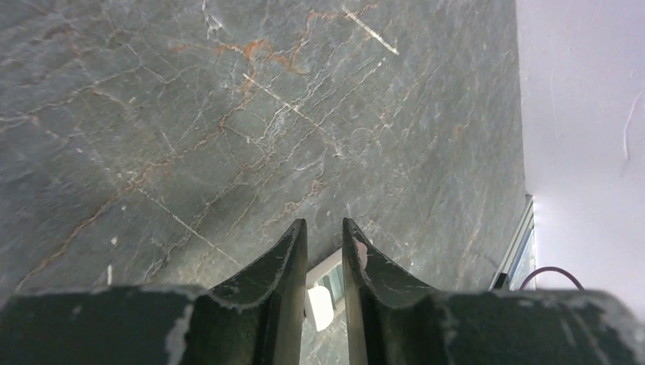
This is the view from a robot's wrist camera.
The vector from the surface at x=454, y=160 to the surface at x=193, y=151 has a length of 28.4 centimetres.
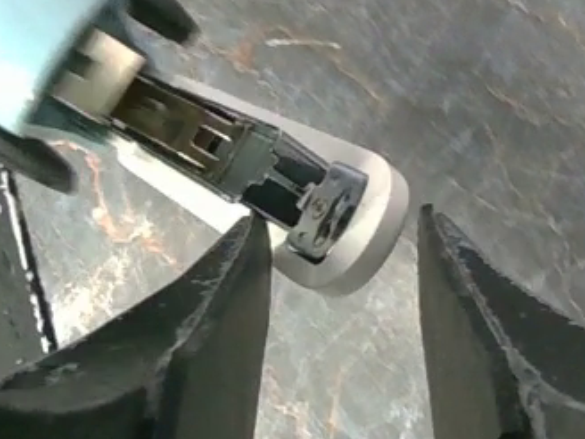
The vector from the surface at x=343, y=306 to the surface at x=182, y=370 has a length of 16.8 centimetres.
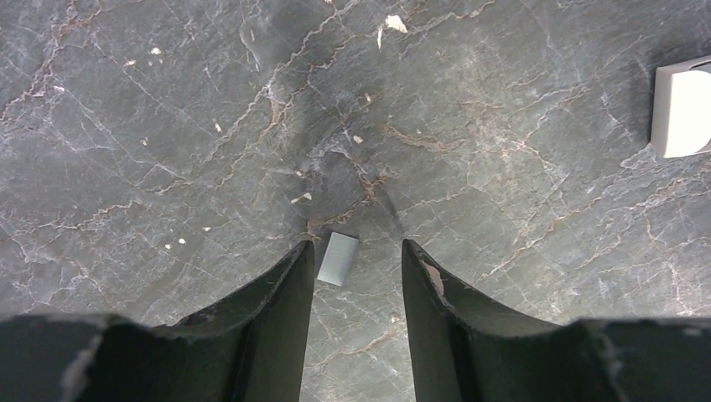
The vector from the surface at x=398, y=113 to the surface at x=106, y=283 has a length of 15.5 centimetres.
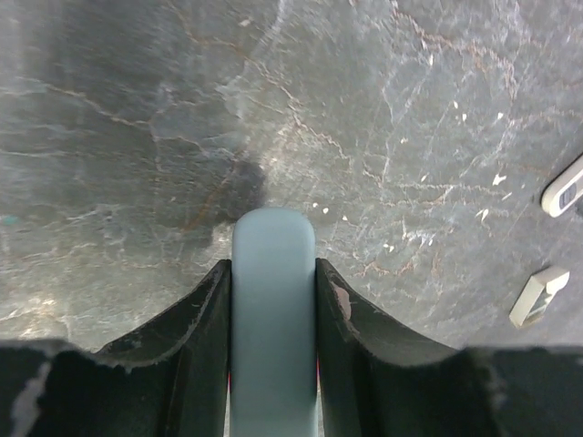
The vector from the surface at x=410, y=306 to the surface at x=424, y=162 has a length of 11.8 centimetres.
